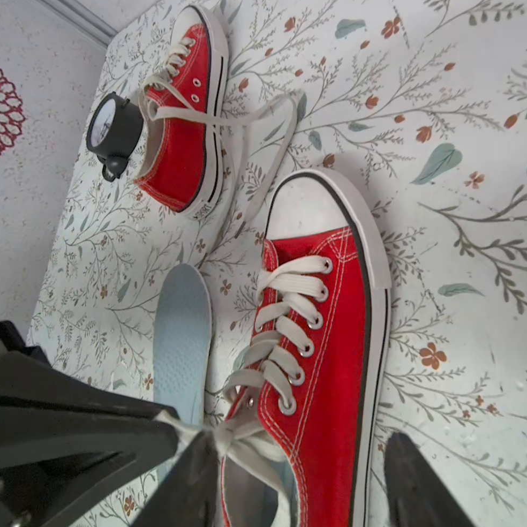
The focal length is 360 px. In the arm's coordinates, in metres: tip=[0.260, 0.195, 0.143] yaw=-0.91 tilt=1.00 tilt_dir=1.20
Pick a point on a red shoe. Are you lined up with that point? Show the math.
Red shoe: pixel (300, 418)
Where the gripper would land if it went straight down: (457, 422)
Offset right in the picture ≈ -0.057 m
Offset up in the picture ≈ 0.002 m
Picture right, in the arm's axes = (cos(yaw), sin(yaw)) = (cos(-0.91), sin(-0.91)) = (0.614, -0.790)
Picture up, in the arm's axes = (-sin(yaw), cos(yaw)) = (0.790, 0.614)
Move = offset right * picture right + offset up * picture up = -0.057 * (0.614, -0.790) + 0.002 * (0.790, 0.614) = (-0.033, 0.046) m
Target = tip + move = (0.260, 0.195) + (-0.033, 0.046) = (0.227, 0.241) m
Distance to move = sqrt((-0.033)^2 + 0.046^2) = 0.057 m
Lined up (within 0.02 m)? 0.057 >= 0.02, so no
